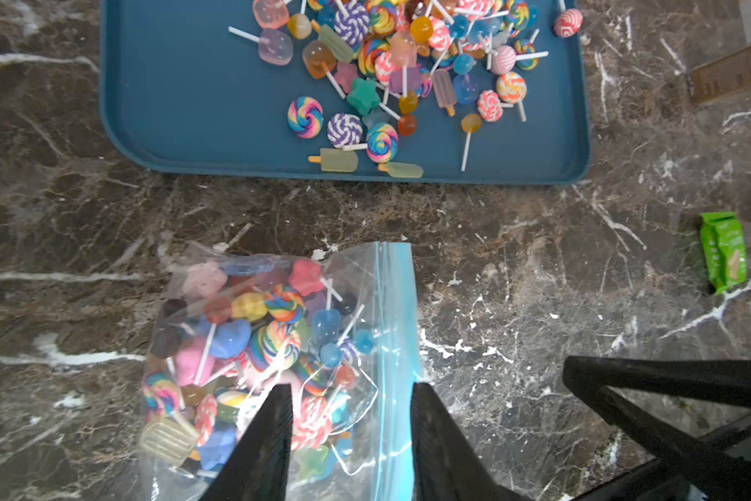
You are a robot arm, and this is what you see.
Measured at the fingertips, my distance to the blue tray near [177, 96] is 19.0 cm.
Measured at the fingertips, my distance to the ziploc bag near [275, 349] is 9.6 cm.
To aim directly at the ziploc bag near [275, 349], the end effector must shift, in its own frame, down.
